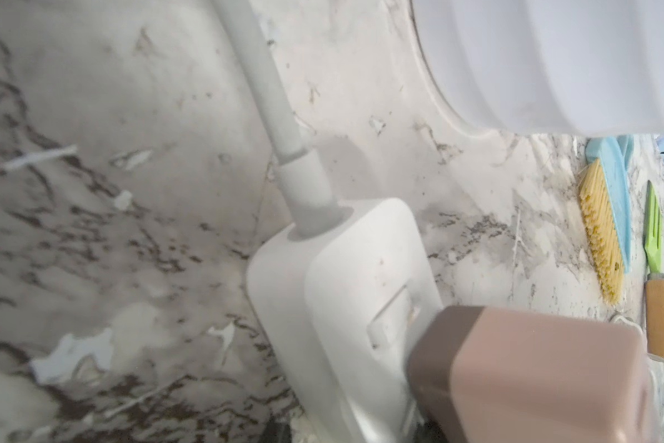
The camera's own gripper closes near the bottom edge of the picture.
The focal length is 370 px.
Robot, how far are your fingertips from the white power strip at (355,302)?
4.1 centimetres
